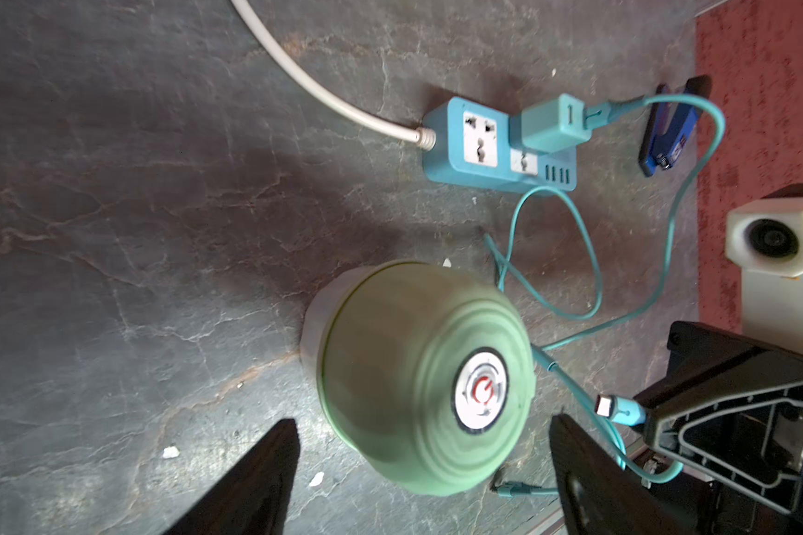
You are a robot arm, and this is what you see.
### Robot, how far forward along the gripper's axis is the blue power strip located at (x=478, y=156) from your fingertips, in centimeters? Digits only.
17

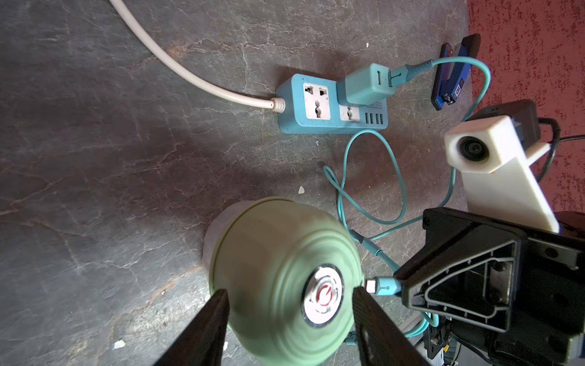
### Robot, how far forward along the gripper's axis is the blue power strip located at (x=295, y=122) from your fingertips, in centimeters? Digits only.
14

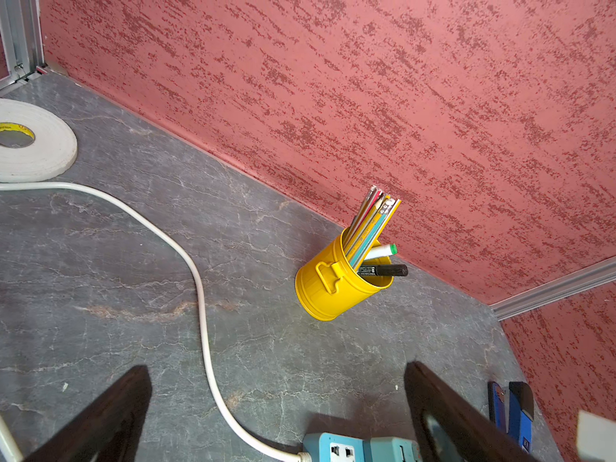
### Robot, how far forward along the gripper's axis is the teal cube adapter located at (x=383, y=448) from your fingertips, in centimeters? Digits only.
8

